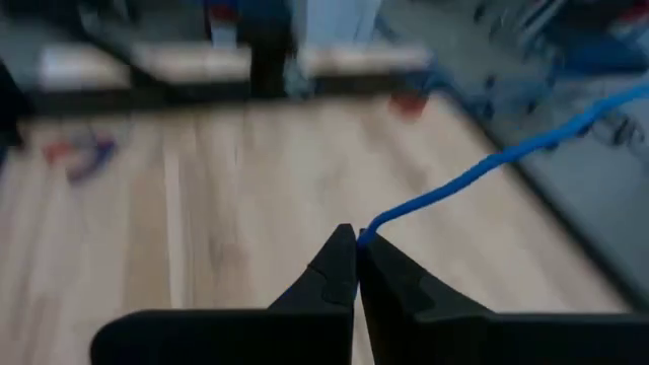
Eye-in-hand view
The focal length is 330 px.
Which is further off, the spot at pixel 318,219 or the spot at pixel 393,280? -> The spot at pixel 318,219.
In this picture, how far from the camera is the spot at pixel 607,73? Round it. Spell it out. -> One hundred fifty-eight centimetres.
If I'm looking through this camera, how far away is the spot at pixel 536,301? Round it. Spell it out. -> Forty-one centimetres.
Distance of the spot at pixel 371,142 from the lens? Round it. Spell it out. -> Fifty-five centimetres.
